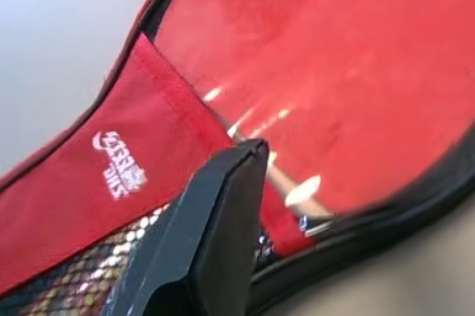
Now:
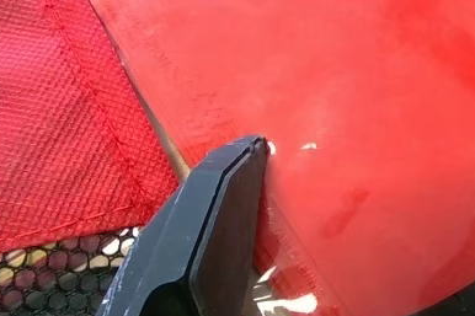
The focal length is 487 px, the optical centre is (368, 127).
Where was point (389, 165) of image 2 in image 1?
[360, 104]
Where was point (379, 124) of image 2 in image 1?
[349, 84]
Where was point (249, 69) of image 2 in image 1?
[270, 81]
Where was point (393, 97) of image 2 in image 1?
[354, 66]
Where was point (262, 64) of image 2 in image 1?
[276, 75]
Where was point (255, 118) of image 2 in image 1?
[279, 105]
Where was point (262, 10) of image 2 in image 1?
[269, 47]
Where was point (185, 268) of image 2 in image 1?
on the gripper
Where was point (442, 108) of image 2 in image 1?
[384, 62]
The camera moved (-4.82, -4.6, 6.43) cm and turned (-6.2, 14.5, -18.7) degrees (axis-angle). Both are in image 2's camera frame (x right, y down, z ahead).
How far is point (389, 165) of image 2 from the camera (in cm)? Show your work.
In image 1: (360, 104)
Lens distortion: small
Without the rotation = (360, 104) rotated by (6.2, -14.5, 18.7) degrees = (252, 28)
Shift in x = 252 - 389 = -137 px
Pixels from centre = 252 - 368 = -116 px
Depth = (focal length * move right - pixels from centre * move ahead) / shift = (487 * (-4.82) - (-116) * 6.43) / (-137) = (-2347.34 - (-745.88)) / (-137) = -1601.46 / (-137) = 11.7 cm
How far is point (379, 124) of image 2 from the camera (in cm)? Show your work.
In image 1: (349, 84)
Lens distortion: small
Without the rotation = (349, 84) rotated by (6.2, -14.5, 18.7) degrees = (247, 3)
Shift in x = 247 - 379 = -132 px
Pixels from centre = 247 - 368 = -121 px
Depth = (focal length * move right - pixels from centre * move ahead) / shift = (487 * (-4.82) - (-121) * 6.43) / (-132) = (-2347.34 - (-778.03)) / (-132) = -1569.31 / (-132) = 11.9 cm
